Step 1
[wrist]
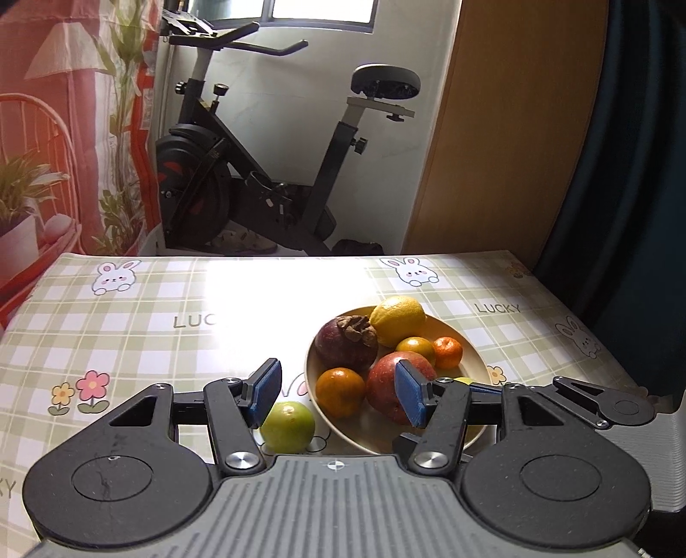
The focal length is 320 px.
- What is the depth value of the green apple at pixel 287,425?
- 22.5 cm
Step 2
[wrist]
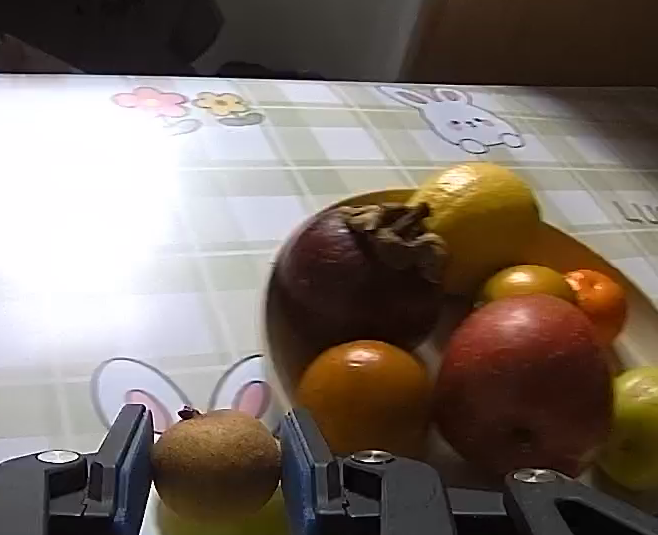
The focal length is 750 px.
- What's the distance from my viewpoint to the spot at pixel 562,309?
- 23.1 cm
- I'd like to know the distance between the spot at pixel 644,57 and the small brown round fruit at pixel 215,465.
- 64.4 cm
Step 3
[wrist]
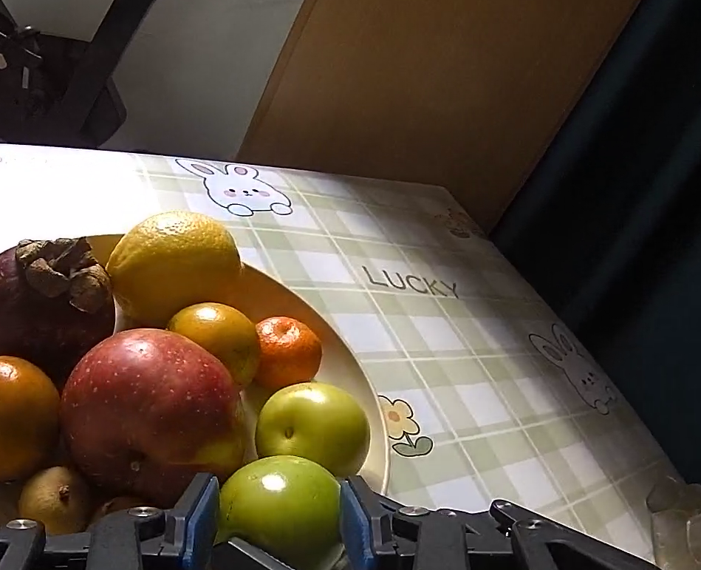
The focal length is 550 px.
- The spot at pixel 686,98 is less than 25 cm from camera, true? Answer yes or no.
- no
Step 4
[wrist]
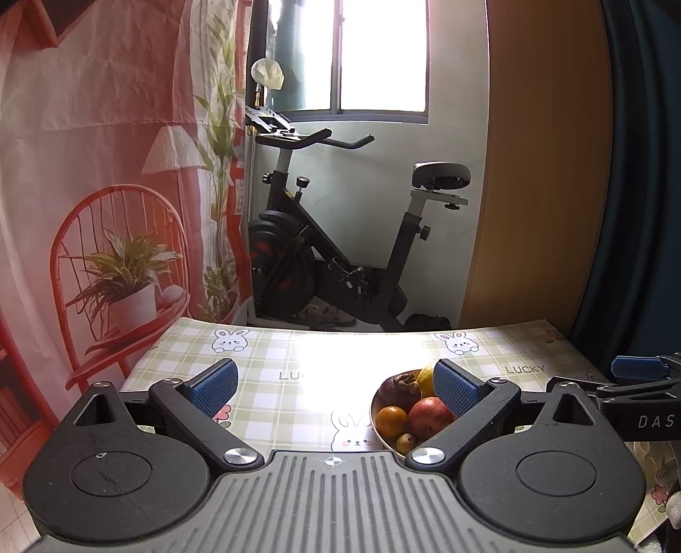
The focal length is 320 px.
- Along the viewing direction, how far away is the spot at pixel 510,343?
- 59.7 cm
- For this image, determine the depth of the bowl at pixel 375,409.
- 42.4 cm
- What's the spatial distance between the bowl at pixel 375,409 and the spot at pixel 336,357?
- 16.1 cm
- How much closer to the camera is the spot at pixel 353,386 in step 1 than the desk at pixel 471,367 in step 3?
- 10.8 cm
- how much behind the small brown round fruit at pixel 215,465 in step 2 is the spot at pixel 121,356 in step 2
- 12.3 cm
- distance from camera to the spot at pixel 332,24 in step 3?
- 53.2 cm
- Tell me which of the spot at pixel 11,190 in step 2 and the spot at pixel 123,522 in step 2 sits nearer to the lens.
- the spot at pixel 123,522 in step 2
